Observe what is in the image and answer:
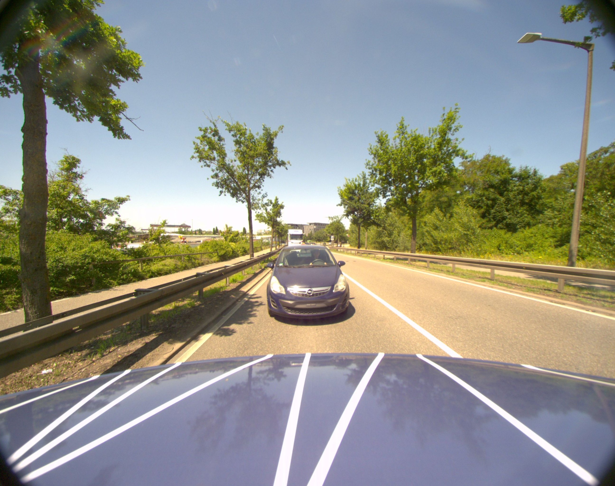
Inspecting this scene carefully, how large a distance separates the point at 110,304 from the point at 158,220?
16.9m

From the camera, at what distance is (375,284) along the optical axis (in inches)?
325

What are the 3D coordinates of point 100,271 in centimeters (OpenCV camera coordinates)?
(-661, 81, 686)

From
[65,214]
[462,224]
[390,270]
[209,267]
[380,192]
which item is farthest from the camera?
[462,224]

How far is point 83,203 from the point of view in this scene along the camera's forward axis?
29.2 feet

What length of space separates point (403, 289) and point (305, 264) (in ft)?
11.3

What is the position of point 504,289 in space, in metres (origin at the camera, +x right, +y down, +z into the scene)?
(5.90, 1.32, 6.52)

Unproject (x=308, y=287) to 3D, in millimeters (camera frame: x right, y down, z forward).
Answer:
(-6, 797, 4137)

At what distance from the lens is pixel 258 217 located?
84.4 feet

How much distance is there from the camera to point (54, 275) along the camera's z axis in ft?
18.1

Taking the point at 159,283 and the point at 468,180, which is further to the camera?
the point at 468,180

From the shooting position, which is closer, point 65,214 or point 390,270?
point 65,214

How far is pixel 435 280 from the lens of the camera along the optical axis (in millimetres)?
8793

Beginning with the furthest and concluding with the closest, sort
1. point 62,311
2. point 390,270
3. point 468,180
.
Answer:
point 468,180, point 390,270, point 62,311

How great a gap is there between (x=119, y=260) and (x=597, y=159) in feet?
91.5

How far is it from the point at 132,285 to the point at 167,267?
2587mm

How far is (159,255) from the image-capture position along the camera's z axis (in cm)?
1163

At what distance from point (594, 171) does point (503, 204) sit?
876 centimetres

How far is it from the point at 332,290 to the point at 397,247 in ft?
93.9

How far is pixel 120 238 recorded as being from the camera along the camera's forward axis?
30.7 ft

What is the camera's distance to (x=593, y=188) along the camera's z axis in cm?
1538

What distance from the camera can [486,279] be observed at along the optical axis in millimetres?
8411

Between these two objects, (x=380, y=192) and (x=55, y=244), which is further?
(x=380, y=192)
